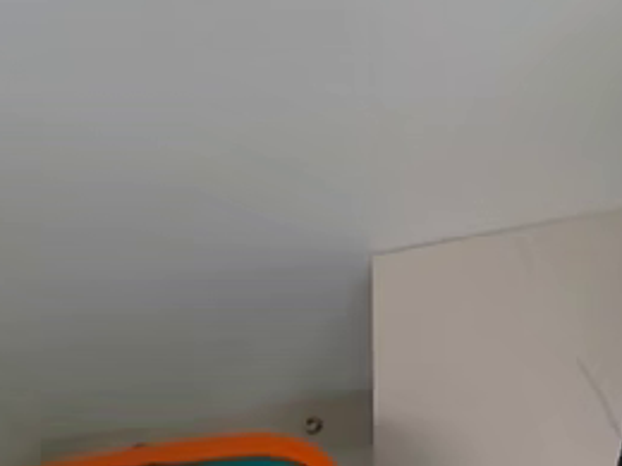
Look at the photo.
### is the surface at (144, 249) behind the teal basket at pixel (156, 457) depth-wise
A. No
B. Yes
B. Yes

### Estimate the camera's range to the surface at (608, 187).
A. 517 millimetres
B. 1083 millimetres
A. 517 millimetres

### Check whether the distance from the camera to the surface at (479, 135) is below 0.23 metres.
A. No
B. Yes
A. No

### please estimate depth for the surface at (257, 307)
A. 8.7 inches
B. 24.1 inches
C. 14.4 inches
B. 24.1 inches

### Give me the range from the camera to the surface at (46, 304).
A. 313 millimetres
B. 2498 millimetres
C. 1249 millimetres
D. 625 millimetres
D. 625 millimetres

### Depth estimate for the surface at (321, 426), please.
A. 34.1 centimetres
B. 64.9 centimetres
B. 64.9 centimetres

